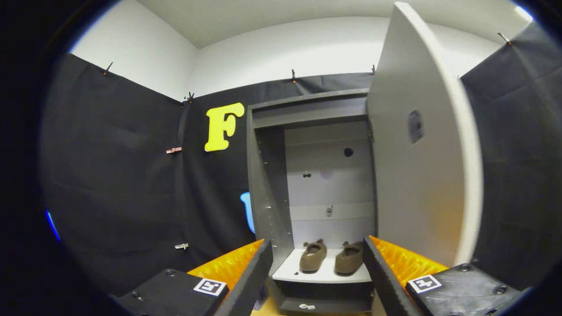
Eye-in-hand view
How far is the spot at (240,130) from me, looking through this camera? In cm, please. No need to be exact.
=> About 102 cm from the camera.
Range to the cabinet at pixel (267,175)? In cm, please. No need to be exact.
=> 62 cm from the camera.
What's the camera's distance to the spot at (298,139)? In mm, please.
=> I'd say 777 mm.
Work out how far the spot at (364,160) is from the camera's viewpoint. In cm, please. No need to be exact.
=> About 67 cm from the camera.
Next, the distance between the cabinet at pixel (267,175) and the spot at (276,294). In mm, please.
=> It comes to 463 mm.
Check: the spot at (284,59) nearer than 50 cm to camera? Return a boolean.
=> false
